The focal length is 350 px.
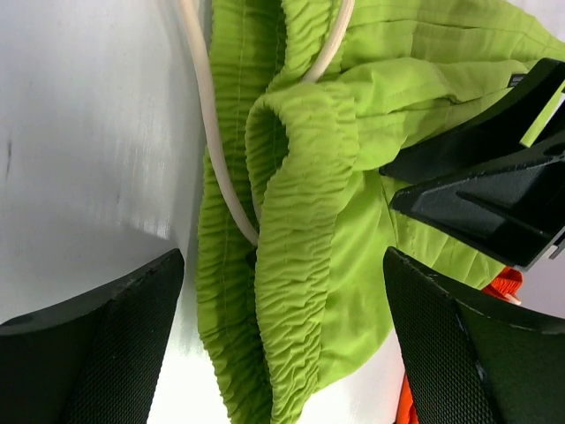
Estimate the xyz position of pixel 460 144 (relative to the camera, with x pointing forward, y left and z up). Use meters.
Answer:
(0.186, -0.100, 0.034)

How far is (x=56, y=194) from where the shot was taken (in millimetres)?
101

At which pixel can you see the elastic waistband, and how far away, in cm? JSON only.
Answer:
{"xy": [296, 247], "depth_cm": 12.4}

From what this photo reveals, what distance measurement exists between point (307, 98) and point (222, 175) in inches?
1.61

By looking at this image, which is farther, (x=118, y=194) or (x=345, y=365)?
(x=345, y=365)

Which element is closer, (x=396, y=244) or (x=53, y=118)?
(x=53, y=118)

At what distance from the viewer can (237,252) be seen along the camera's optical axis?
0.141 metres

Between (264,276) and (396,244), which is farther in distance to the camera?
(396,244)

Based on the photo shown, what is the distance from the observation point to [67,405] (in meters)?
0.071

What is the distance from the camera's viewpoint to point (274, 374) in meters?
0.131

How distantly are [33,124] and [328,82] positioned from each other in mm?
89

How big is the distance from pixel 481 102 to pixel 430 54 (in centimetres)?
4.6

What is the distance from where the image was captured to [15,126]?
90mm

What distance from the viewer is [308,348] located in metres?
0.140

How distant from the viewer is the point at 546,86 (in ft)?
0.566

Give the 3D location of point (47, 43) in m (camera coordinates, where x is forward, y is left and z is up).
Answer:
(0.089, 0.061, 0.042)

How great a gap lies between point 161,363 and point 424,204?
0.428 feet

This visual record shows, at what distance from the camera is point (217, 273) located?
0.137 metres
